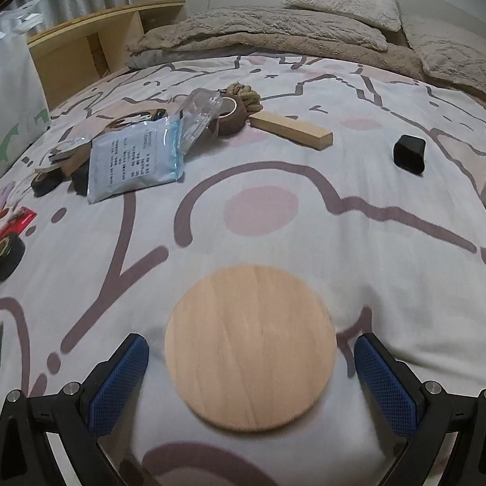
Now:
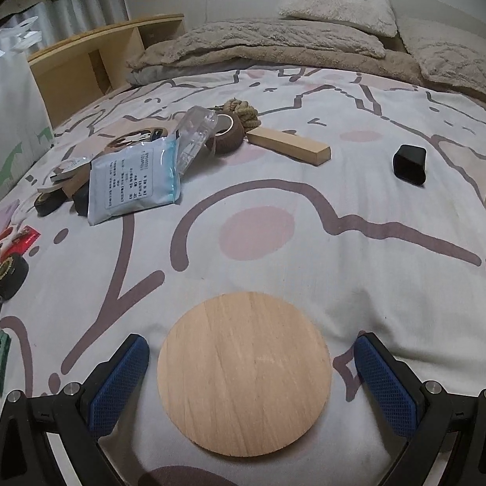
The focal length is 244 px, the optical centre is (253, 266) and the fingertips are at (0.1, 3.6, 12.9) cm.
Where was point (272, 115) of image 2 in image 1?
[273, 101]
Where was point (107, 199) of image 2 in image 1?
[108, 177]
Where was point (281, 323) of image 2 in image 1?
[288, 294]
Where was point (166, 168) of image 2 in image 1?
[169, 147]
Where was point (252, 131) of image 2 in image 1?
[255, 115]
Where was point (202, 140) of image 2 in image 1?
[206, 120]
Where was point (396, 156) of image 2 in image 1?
[396, 144]
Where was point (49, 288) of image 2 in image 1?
[47, 267]
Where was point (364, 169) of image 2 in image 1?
[364, 156]
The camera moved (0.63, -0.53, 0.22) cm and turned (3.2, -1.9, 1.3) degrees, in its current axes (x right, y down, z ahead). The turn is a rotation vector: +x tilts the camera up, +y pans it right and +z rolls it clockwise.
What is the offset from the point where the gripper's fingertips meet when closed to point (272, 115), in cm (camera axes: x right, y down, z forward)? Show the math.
Same point in image 1: (273, 101)
Lens distortion: too large to triangulate
Depth by eye ≈ 26.5 cm
Right of the camera ≈ 2.5 cm
Down from the camera ≈ -19.2 cm
Offset = (right, down, depth) - fingertips = (2.5, -19.2, 26.5) - (0.1, 3.6, 12.9) = (2.4, -22.8, 13.6) cm
Would the fingertips close on that exact spot? no
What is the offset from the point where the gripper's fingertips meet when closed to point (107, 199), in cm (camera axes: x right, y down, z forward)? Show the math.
Same point in image 1: (108, 177)
Lens distortion: too large to triangulate
Depth by eye ≈ 17.8 cm
Right of the camera ≈ -12.6 cm
Down from the camera ≈ -5.9 cm
Offset = (right, down, depth) - fingertips = (-12.6, -5.9, 17.8) - (0.1, 3.6, 12.9) = (-12.7, -9.5, 4.9) cm
Would the fingertips close on that exact spot? no
